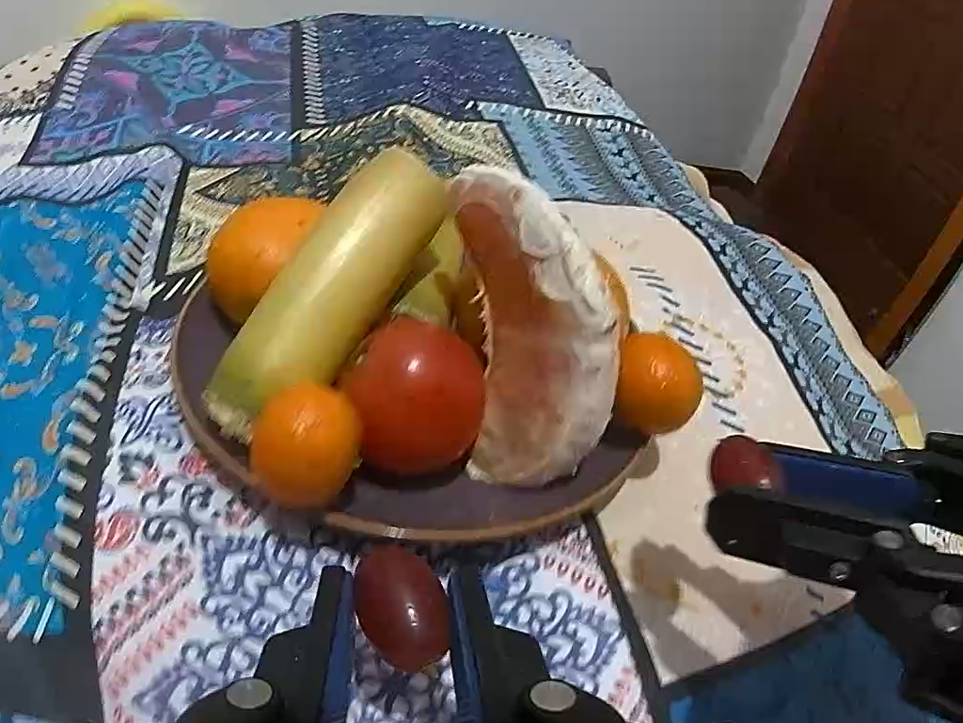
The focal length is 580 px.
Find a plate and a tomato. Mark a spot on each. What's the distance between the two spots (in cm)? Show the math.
Plate: pixel (448, 507), depth ≈ 18.2 cm
Tomato: pixel (416, 385), depth ≈ 17.0 cm
Difference across the image ≈ 3.9 cm
Depth difference = 18.2 - 17.0 = 1.2 cm
Distance = √(difference across the image² + depth difference²) = √(3.9² + 1.2²) = 4.1 cm
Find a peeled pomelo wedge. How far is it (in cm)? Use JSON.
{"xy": [552, 316], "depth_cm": 16.8}
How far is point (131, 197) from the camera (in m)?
0.280
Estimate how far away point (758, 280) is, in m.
0.323
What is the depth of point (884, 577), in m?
0.086
